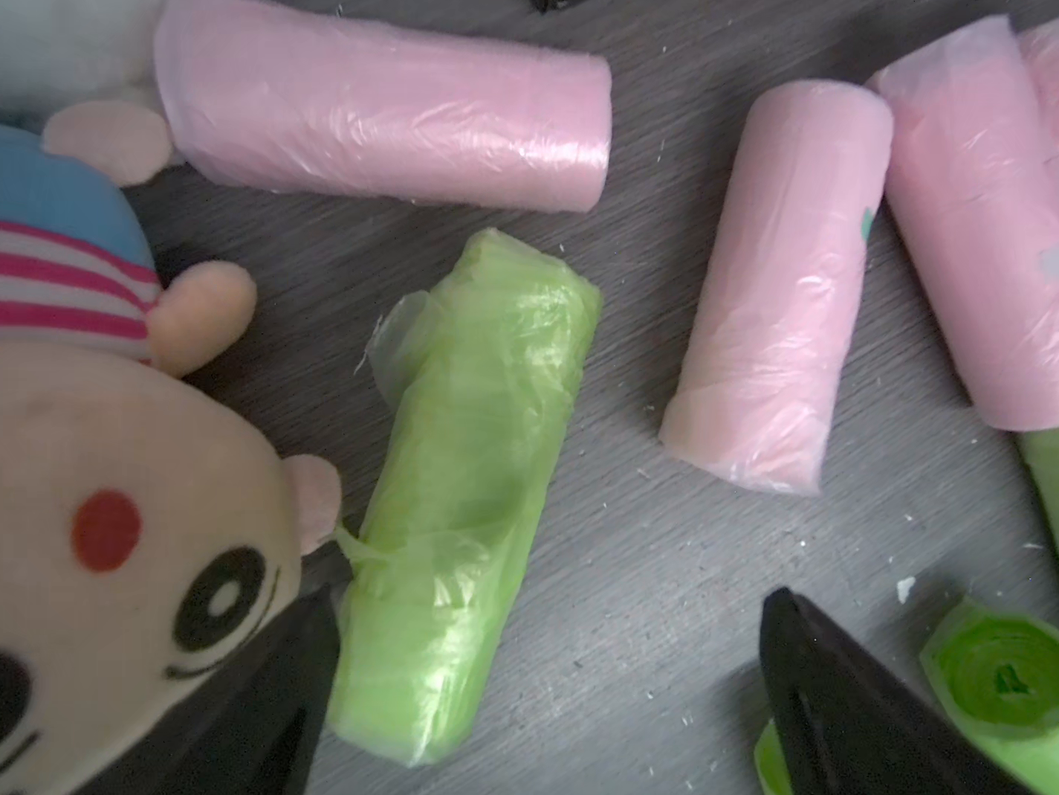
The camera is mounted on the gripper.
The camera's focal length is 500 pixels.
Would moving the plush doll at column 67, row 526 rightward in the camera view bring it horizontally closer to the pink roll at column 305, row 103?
yes
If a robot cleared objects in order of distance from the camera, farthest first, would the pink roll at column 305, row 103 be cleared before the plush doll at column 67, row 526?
yes
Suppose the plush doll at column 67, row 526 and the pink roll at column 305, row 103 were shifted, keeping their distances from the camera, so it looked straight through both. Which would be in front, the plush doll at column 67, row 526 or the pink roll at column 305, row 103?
the plush doll
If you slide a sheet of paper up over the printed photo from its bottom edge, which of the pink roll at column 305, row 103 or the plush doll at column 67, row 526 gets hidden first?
the plush doll
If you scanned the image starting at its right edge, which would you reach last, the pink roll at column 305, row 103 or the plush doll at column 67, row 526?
the plush doll
